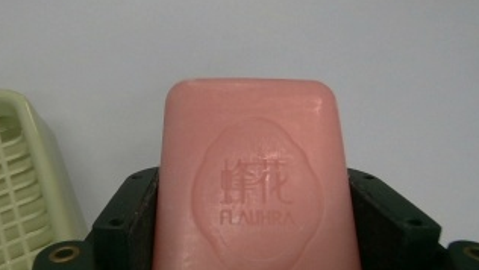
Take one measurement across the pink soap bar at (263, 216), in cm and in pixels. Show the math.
True size ≈ 4.7 cm
Edges: (158, 216), (350, 216)
Size in pixels = 350 − 158 = 192 px
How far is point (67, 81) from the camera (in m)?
0.228
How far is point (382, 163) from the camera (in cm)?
21.0
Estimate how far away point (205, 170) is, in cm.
8.2
